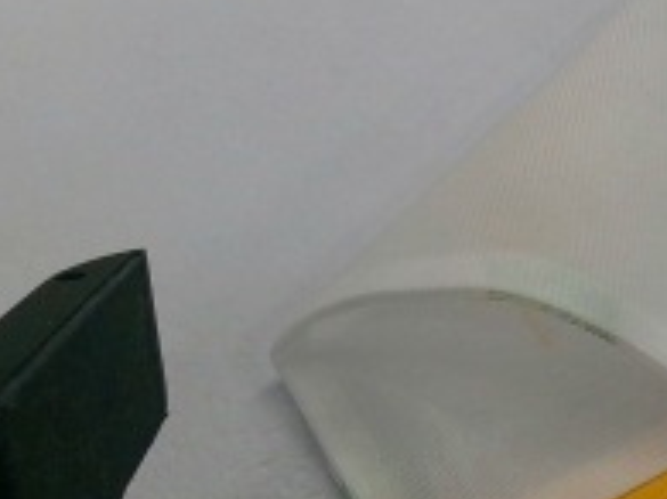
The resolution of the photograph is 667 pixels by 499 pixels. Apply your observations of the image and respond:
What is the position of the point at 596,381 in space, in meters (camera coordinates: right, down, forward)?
(0.058, 0.029, 0.158)

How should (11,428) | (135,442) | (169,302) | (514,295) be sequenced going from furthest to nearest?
(169,302) → (514,295) → (135,442) → (11,428)

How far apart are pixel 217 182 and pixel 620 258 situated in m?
0.11

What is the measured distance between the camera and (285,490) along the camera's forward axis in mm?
151

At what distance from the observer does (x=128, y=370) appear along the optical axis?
3.75 inches

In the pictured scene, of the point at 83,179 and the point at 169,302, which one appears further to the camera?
the point at 83,179

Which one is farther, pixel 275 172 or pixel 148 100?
pixel 148 100

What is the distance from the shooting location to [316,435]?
158 mm

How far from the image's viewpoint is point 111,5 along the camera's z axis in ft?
0.88

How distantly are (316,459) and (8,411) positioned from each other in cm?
9.4

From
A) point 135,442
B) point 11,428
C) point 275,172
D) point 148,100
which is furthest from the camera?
point 148,100

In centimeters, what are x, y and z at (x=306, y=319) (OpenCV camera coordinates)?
(-0.6, 1.7, 17.4)

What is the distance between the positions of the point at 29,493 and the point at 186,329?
107 mm

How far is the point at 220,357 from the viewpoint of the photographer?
174 millimetres

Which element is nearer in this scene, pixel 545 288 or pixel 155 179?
pixel 545 288

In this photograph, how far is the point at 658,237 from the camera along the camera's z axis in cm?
16.0

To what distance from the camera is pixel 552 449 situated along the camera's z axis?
147 millimetres

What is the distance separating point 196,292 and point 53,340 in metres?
0.11

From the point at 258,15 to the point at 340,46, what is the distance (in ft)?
0.11

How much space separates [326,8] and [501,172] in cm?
11.8

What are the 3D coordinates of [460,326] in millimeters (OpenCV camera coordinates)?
(30, 18, 173)

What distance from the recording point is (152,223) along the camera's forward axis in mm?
202

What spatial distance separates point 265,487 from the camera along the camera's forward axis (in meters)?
0.15
